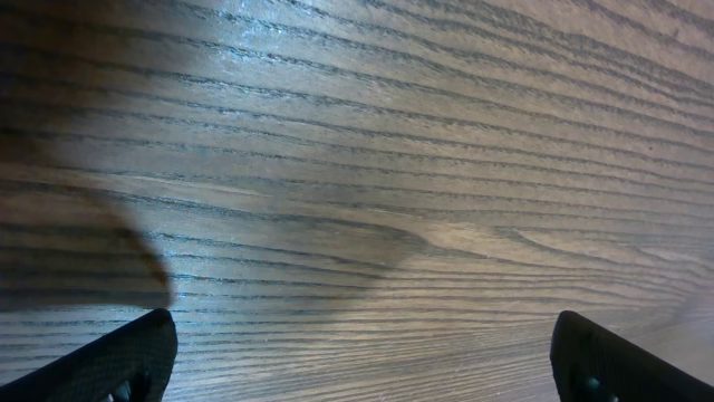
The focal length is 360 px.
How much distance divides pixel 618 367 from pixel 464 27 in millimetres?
92

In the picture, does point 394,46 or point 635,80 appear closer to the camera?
point 394,46

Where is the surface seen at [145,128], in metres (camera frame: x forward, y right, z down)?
(0.079, -0.047, -0.016)

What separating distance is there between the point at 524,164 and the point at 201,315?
0.420 feet

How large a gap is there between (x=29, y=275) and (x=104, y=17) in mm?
59

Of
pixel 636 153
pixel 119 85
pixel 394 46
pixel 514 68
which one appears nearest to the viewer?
pixel 119 85

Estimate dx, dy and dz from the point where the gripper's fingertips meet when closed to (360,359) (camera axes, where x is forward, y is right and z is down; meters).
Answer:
(0.055, 0.002, 0.031)

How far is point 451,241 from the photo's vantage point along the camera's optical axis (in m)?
0.14

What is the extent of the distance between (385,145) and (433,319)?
0.297 ft

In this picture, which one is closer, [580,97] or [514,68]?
[514,68]

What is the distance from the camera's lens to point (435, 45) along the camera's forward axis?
4.05 inches

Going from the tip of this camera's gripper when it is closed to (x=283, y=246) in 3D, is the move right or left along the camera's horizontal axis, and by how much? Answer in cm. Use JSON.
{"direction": "left", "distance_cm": 2.1}

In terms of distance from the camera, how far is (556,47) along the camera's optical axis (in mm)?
124

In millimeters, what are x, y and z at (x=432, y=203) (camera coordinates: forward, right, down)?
(130, 26, 1)

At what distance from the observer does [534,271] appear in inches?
7.30

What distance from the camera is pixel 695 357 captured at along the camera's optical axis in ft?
1.59

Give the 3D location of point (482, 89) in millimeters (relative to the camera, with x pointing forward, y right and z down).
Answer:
(118, 40, -37)

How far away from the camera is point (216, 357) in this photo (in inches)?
4.55

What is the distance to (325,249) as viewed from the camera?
0.12 meters

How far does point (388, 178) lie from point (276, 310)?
57 mm

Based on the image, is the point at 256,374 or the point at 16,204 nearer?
the point at 16,204

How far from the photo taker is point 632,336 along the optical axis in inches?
12.34

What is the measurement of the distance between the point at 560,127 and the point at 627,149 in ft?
0.19

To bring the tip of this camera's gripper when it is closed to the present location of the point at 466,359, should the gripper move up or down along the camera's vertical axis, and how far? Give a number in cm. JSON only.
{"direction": "down", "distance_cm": 5.0}

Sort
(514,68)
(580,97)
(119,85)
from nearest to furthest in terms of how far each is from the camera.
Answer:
(119,85), (514,68), (580,97)

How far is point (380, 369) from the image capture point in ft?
0.53

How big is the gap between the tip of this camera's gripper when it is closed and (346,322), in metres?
0.04
